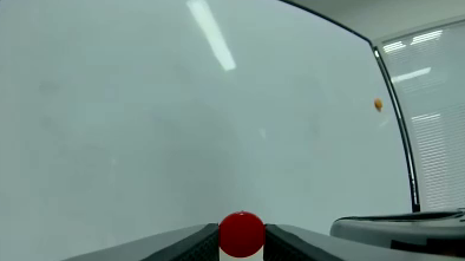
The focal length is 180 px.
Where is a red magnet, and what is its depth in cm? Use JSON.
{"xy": [242, 235], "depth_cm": 9.3}
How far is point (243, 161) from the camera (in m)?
0.247
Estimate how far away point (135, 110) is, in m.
0.219
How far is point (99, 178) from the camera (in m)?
0.183
